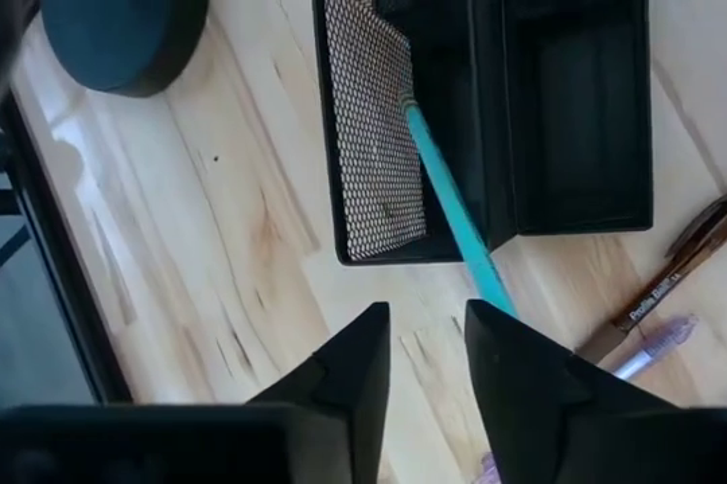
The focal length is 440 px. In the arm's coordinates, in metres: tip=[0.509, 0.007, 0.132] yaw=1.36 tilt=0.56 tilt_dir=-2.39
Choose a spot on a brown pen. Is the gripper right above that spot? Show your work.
Brown pen: at (704, 242)
Spot straight below the gripper: (525, 276)
Offset right in the picture ~ 0.075 m
Offset up in the picture ~ 0.018 m
Picture right, in the arm's axes = (cos(yaw), sin(yaw)) = (cos(1.36), sin(1.36)) = (0.209, 0.978)
Picture up, in the arm's axes = (-sin(yaw), cos(yaw)) = (-0.978, 0.209)
Move = offset right * picture right + offset up * picture up = 0.075 * (0.209, 0.978) + 0.018 * (-0.978, 0.209) = (-0.002, 0.077) m
Goal = tip + move = (0.509, 0.007) + (-0.002, 0.077) = (0.507, 0.084) m
Distance to move = sqrt((-0.002)**2 + 0.077**2) = 0.077 m
Lined up (within 0.02 m)? 0.077 >= 0.02, so no
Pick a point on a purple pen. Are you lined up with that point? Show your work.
Purple pen: at (650, 352)
Spot straight below the gripper: (525, 276)
Offset right in the picture ~ 0.056 m
Offset up in the picture ~ -0.033 m
Picture right, in the arm's axes = (cos(yaw), sin(yaw)) = (cos(1.36), sin(1.36)) = (0.209, 0.978)
Picture up, in the arm's axes = (-sin(yaw), cos(yaw)) = (-0.978, 0.209)
Move = offset right * picture right + offset up * picture up = 0.056 * (0.209, 0.978) + (-0.033) * (-0.978, 0.209) = (0.044, 0.048) m
Goal = tip + move = (0.509, 0.007) + (0.044, 0.048) = (0.553, 0.055) m
Distance to move = sqrt(0.044**2 + 0.048**2) = 0.065 m
Lined up (within 0.02 m)? 0.065 >= 0.02, so no
